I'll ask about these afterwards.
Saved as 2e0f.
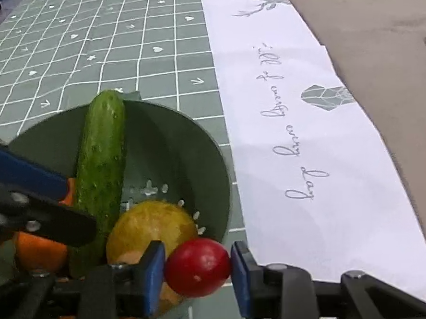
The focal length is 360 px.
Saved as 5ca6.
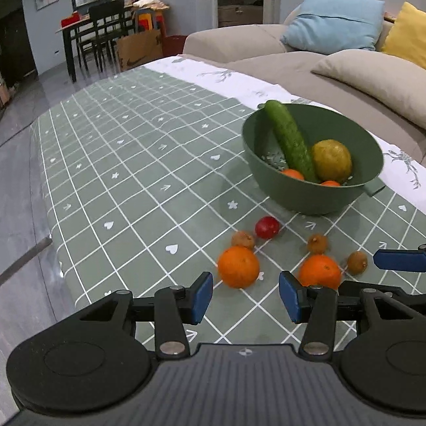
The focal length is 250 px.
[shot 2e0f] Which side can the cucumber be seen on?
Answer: left
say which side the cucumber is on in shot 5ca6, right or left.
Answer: right
